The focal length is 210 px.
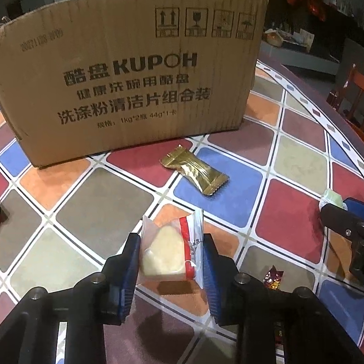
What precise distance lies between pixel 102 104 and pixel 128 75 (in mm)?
32

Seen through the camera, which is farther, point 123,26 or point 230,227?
point 230,227

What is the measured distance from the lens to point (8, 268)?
123 mm

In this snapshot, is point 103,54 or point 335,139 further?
point 335,139

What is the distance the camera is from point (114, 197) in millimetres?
173

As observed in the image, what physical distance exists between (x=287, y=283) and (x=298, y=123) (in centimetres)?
21.8

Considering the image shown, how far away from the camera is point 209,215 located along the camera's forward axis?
167 millimetres

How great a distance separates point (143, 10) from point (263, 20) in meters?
0.099

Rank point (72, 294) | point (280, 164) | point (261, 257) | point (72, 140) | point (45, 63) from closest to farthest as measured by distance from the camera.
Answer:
point (72, 294)
point (45, 63)
point (261, 257)
point (72, 140)
point (280, 164)

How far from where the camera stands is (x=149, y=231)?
4.78 inches

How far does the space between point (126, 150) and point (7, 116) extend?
0.404ft

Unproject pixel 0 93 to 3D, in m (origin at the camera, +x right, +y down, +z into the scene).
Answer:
(-0.139, -0.071, 0.106)

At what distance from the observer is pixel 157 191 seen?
17.8 cm

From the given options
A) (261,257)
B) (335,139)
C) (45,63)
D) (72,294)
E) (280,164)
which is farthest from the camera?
(335,139)

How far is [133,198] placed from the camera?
0.173 metres

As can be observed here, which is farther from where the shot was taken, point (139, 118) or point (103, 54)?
point (139, 118)

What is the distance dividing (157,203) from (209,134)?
0.332 feet

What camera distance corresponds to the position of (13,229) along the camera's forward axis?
14.6 centimetres

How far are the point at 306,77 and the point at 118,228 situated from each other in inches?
118.50

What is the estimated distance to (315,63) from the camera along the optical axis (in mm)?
1908

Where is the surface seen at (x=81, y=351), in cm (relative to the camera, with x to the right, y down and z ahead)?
(-2.7, 4.6, 3.8)

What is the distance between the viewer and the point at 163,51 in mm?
132

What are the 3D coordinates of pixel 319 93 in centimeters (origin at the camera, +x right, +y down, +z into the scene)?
(166.8, -106.1, 195.3)
